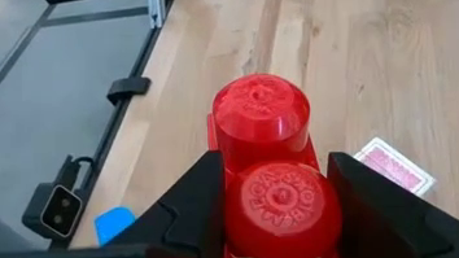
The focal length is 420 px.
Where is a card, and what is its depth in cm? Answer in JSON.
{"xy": [377, 154], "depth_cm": 38.0}
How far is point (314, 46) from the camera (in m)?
0.520
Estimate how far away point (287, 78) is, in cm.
49.9
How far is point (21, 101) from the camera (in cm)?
210.1
